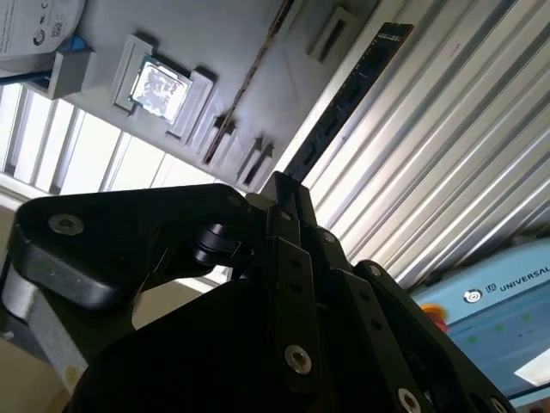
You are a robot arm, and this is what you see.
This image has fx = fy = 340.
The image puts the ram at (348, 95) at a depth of 5.8 inches.
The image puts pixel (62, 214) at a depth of 2.9 inches.
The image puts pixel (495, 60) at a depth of 10.0 inches.
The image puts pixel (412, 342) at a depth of 3.6 inches.
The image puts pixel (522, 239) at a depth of 12.4 inches.
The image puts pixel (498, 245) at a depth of 13.2 inches.
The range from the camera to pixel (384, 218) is 12.7 inches.
